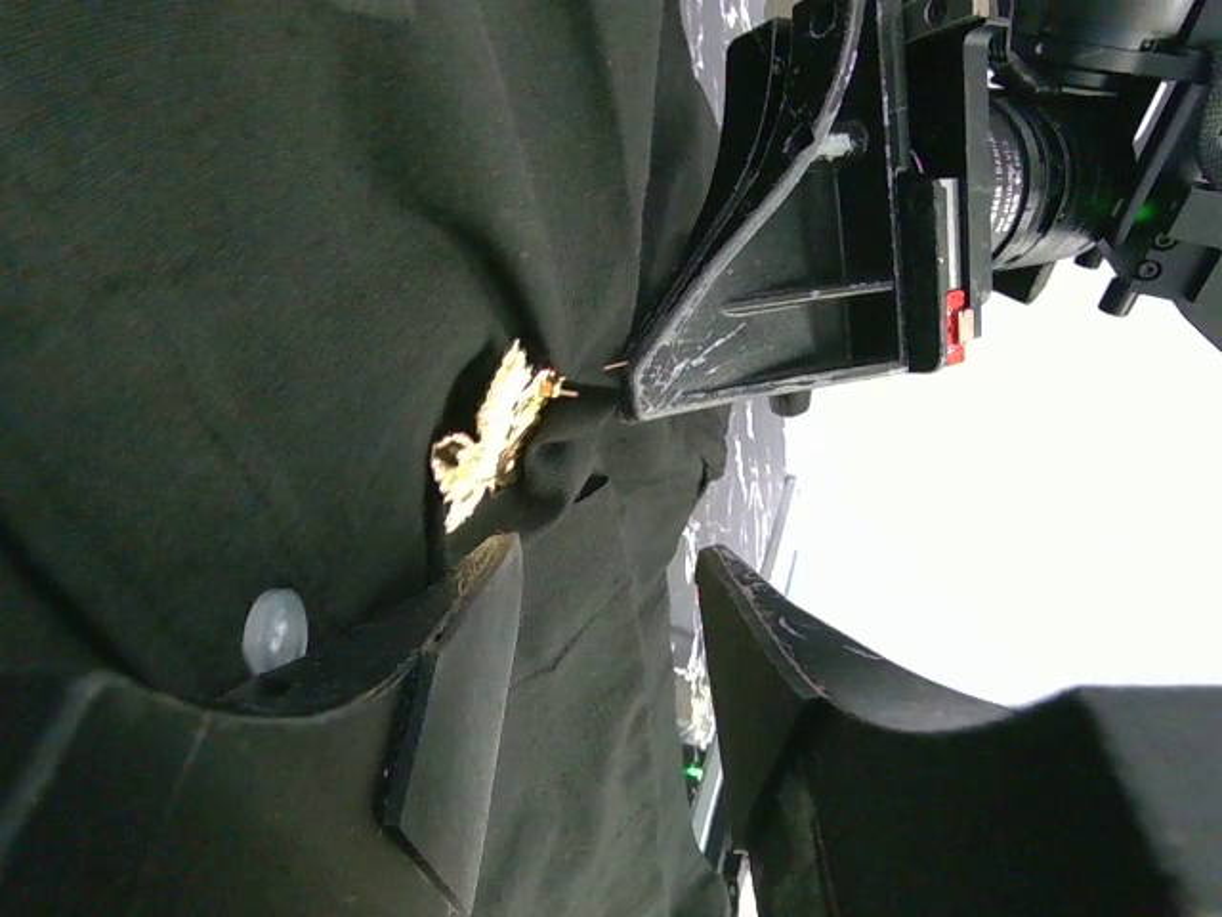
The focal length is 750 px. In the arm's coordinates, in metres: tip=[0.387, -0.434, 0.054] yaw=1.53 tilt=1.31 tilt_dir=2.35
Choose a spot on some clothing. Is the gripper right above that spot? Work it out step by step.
Clothing: at (291, 218)
Spot straight below the gripper: (481, 550)
Offset right in the picture: about -0.055 m
Offset up in the picture: about 0.056 m
Picture right, in the arm's axes = (cos(yaw), sin(yaw)) = (cos(1.53), sin(1.53)) = (0.041, 0.999)
Picture up, in the arm's axes = (-sin(yaw), cos(yaw)) = (-0.999, 0.041)
Move = offset right * picture right + offset up * picture up = -0.055 * (0.041, 0.999) + 0.056 * (-0.999, 0.041) = (-0.058, -0.053) m
New position = tip + move = (0.387, -0.434) + (-0.058, -0.053) = (0.329, -0.487) m
Length of the move = sqrt((-0.058)^2 + (-0.053)^2) = 0.079 m
Lined up (within 0.02 m)? 0.079 >= 0.02, so no
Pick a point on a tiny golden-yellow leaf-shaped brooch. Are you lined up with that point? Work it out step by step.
Tiny golden-yellow leaf-shaped brooch: at (472, 467)
Spot straight below the gripper: (481, 550)
Offset right in the picture: about -0.003 m
Offset up in the picture: about 0.018 m
Picture right, in the arm's axes = (cos(yaw), sin(yaw)) = (cos(1.53), sin(1.53)) = (0.041, 0.999)
Picture up, in the arm's axes = (-sin(yaw), cos(yaw)) = (-0.999, 0.041)
Move = offset right * picture right + offset up * picture up = -0.003 * (0.041, 0.999) + 0.018 * (-0.999, 0.041) = (-0.018, -0.002) m
New position = tip + move = (0.387, -0.434) + (-0.018, -0.002) = (0.369, -0.436) m
Length of the move = sqrt((-0.018)^2 + (-0.002)^2) = 0.018 m
Lined up (within 0.02 m)? 0.018 < 0.02, so yes
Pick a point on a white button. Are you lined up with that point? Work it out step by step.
White button: at (277, 629)
Spot straight below the gripper: (481, 550)
Offset right in the picture: about -0.056 m
Offset up in the picture: about -0.002 m
Picture right, in the arm's axes = (cos(yaw), sin(yaw)) = (cos(1.53), sin(1.53)) = (0.041, 0.999)
Picture up, in the arm's axes = (-sin(yaw), cos(yaw)) = (-0.999, 0.041)
Move = offset right * picture right + offset up * picture up = -0.056 * (0.041, 0.999) + (-0.002) * (-0.999, 0.041) = (0.000, -0.056) m
New position = tip + move = (0.387, -0.434) + (0.000, -0.056) = (0.387, -0.490) m
Length of the move = sqrt(0.000^2 + (-0.056)^2) = 0.056 m
Lined up (within 0.02 m)? 0.056 >= 0.02, so no
